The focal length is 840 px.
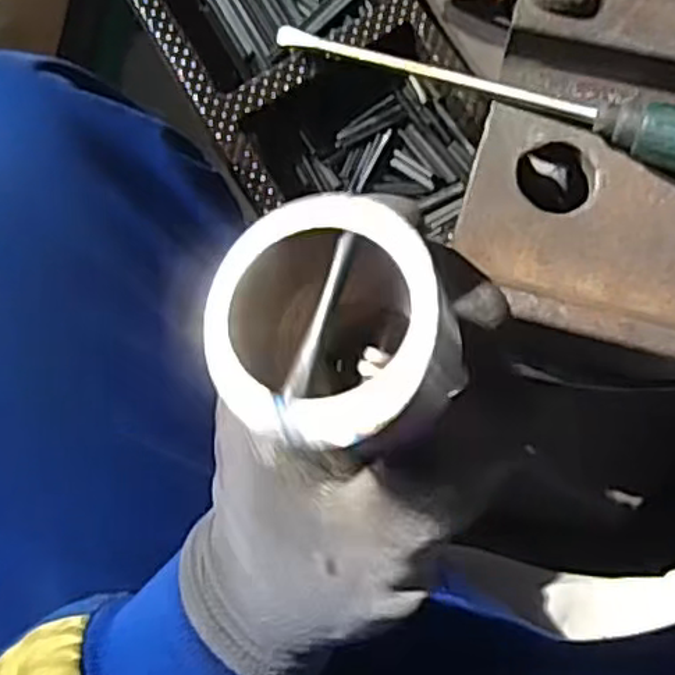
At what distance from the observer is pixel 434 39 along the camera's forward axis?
0.382 metres

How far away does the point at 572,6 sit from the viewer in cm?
32.1

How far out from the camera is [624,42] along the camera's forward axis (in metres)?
0.325

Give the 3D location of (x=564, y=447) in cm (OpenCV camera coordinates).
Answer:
(19.2, 8.7, 75.2)

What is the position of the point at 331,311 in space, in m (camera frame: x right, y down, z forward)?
(-0.001, -0.006, 0.175)

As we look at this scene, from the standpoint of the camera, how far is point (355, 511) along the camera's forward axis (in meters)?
0.213

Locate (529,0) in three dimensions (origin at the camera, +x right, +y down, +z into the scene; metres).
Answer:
(0.077, -0.136, 0.327)

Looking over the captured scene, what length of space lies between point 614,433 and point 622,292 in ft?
1.383

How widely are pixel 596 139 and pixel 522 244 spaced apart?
54mm

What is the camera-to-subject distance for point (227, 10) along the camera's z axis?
1.316 feet

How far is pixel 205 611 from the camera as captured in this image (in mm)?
258

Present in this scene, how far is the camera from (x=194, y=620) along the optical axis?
25.9 cm

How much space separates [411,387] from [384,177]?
26.3 centimetres

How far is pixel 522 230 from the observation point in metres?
0.349

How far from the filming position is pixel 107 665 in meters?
0.278
